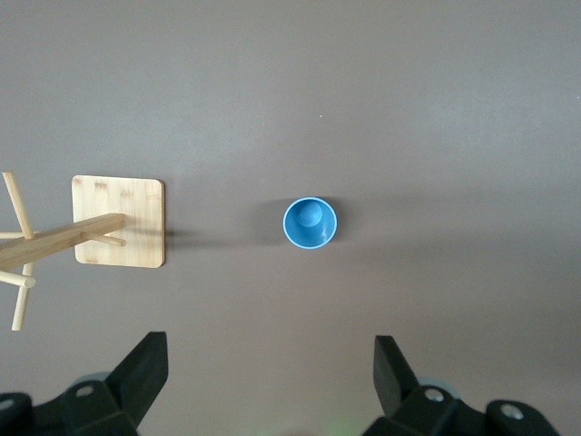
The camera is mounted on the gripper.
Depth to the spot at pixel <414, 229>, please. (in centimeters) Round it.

roughly 63 cm

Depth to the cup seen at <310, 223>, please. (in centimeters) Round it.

roughly 63 cm

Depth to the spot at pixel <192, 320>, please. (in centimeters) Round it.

roughly 66 cm

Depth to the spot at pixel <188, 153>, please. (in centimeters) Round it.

roughly 61 cm

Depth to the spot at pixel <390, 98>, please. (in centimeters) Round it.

roughly 59 cm

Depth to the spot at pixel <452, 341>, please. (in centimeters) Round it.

roughly 66 cm

